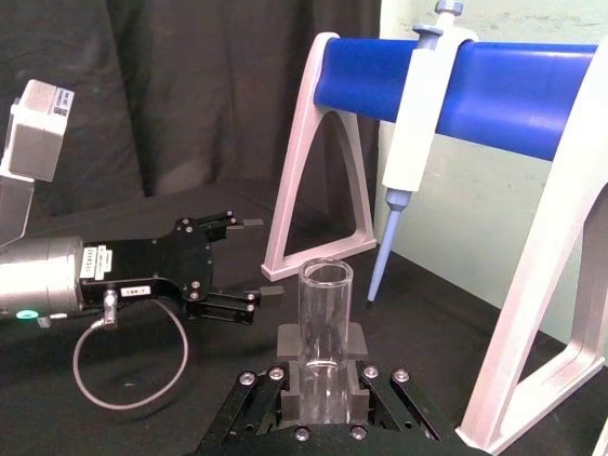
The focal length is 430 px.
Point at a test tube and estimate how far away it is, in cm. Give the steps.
Position in the image: (325, 277)
Edges: (302, 341), (346, 341)
Apparent span = 346 - 302 = 44 px
Physical span ≈ 1.5 cm
Distance = focal length * physical span / apparent span = 430 * 1.5 / 44 = 14.7 cm
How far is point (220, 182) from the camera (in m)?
0.823
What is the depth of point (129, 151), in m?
0.709
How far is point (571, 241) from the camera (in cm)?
25.1
